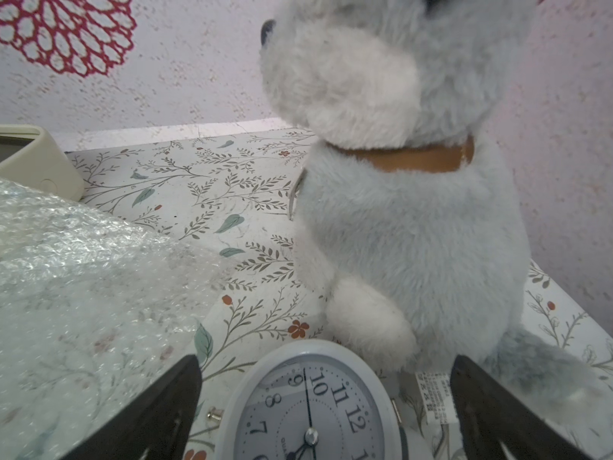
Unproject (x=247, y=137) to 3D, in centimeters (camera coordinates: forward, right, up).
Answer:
(41.3, -9.1, 13.8)

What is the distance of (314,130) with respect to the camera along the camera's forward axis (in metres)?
0.117

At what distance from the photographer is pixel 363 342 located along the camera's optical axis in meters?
0.145

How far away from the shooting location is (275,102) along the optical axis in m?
0.130

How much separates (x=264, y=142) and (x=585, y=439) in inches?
16.59

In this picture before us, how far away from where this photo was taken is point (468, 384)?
0.269 ft

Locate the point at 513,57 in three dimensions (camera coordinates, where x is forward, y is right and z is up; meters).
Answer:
(0.081, 0.070, 0.055)

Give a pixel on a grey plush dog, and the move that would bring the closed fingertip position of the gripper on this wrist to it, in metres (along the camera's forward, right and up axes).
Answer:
(400, 238), offset (0.022, 0.036, 0.045)

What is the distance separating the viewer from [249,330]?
0.653ft

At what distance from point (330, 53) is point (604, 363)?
0.261 meters

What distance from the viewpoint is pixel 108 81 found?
384mm

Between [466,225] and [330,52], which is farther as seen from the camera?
[466,225]

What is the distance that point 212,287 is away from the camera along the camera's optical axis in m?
0.221

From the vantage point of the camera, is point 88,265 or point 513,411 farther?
point 88,265

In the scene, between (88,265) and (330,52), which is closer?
(330,52)

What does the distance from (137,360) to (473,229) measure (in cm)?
22.4

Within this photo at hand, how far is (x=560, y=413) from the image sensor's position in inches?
4.38

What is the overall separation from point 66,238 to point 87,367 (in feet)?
0.362

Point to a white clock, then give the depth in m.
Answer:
[312, 409], 0.130 m
